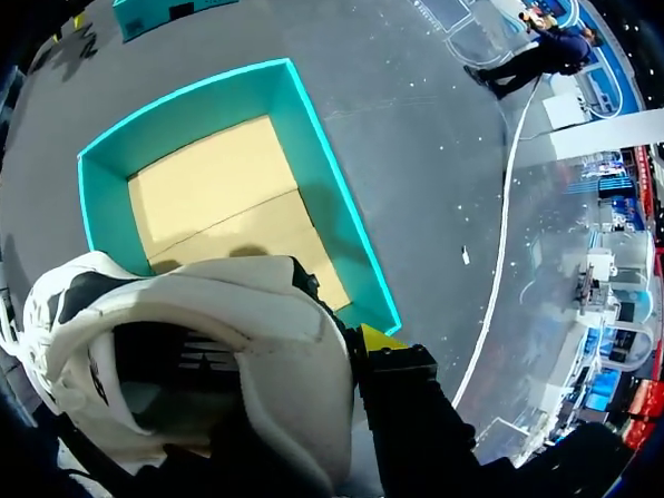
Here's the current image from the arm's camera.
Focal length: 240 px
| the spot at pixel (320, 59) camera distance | 0.37m |
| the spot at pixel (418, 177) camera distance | 0.44m |
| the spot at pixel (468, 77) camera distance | 0.51m |
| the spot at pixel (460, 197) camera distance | 0.48m |
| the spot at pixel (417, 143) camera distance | 0.44m |
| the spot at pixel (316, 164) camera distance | 0.27m |
